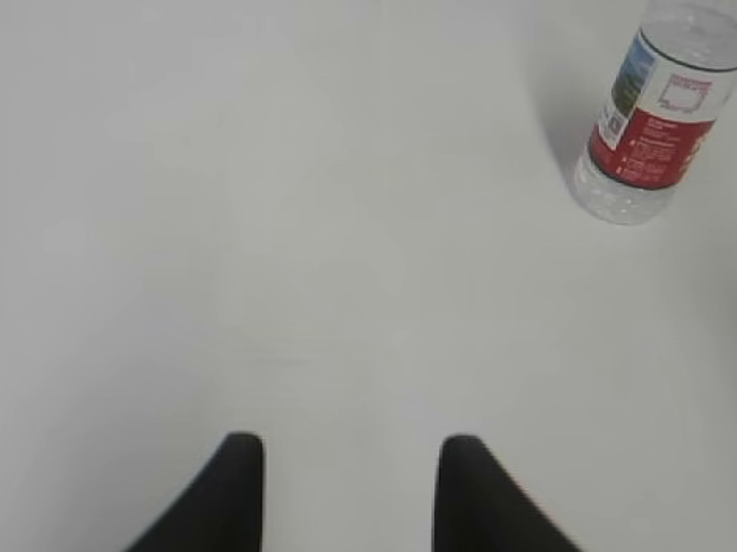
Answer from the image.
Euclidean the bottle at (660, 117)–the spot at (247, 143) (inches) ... 9.9
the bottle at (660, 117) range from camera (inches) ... 16.9
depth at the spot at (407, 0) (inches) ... 25.3
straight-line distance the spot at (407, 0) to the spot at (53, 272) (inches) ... 15.0
